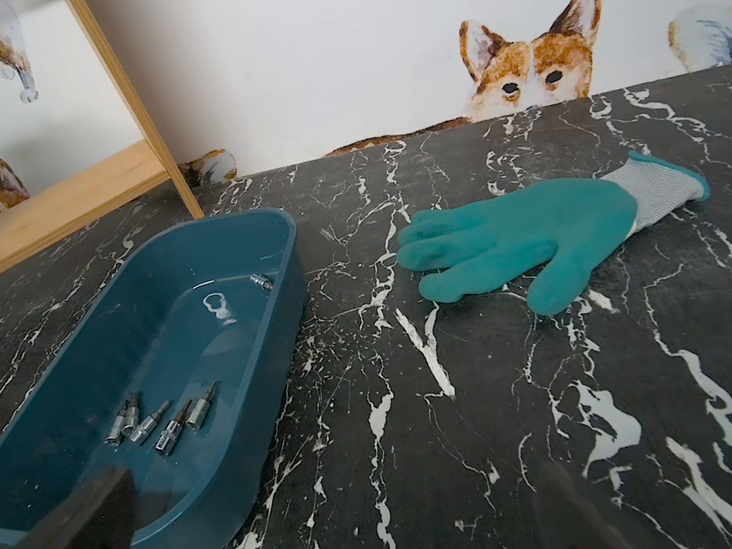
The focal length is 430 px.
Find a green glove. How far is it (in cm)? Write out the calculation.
Position in the image: (565, 223)
Opposite edges: (420, 282), (671, 210)
Apparent size = sqrt((671 - 420)^2 + (282 - 210)^2) = 261 px
Real size: about 19.1 cm
Depth = focal length * real size / apparent size = 430 * 19.1 / 261 = 31.5 cm
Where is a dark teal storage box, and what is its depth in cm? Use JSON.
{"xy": [180, 326], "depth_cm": 39.1}
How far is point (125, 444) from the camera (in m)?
0.313
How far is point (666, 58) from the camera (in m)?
0.474
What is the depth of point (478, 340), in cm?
29.0
